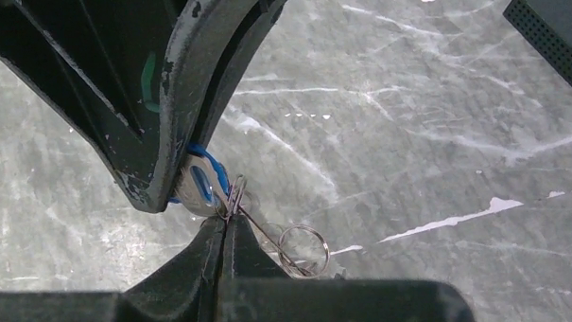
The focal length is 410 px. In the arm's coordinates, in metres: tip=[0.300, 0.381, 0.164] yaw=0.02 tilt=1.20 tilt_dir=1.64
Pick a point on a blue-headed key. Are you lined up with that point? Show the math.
Blue-headed key: pixel (207, 171)
Spot straight below the gripper: (229, 223)
Offset right in the picture ≈ -0.002 m
Offset up in the picture ≈ 0.009 m
Picture right, in the arm's axes = (cos(yaw), sin(yaw)) = (cos(0.02), sin(0.02)) = (1.000, 0.020)
Picture up, in the arm's axes = (-sin(yaw), cos(yaw)) = (-0.020, 1.000)
Move = offset right * picture right + offset up * picture up = -0.002 * (1.000, 0.020) + 0.009 * (-0.020, 1.000) = (-0.002, 0.009) m
Target = tip + move = (0.300, 0.381) + (-0.002, 0.009) = (0.298, 0.390) m
Length of the move = sqrt((-0.002)^2 + 0.009^2) = 0.009 m
Lined up (within 0.02 m)? 0.009 < 0.02, so yes
